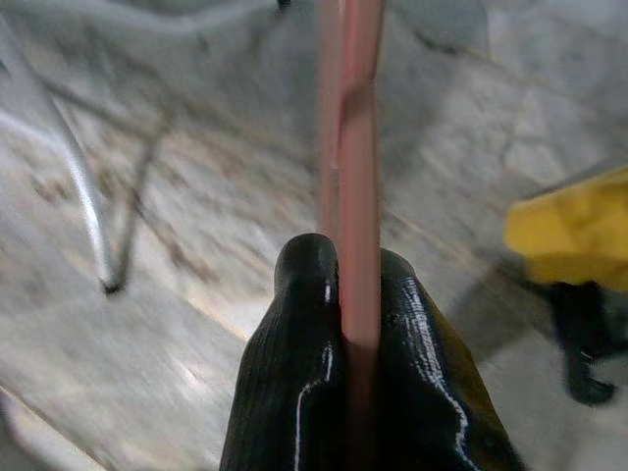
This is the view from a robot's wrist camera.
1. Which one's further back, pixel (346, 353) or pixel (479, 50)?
Measured from the camera, the farther of pixel (346, 353) and pixel (479, 50) is pixel (479, 50).
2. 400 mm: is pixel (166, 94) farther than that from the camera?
yes
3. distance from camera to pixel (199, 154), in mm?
Pixel (199, 154) lies at roughly 695 mm from the camera.
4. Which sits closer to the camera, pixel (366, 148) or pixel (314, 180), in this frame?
Of the two, pixel (366, 148) and pixel (314, 180), the one nearest the camera is pixel (366, 148).
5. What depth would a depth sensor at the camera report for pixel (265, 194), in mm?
In this image, the depth of pixel (265, 194) is roughly 678 mm.
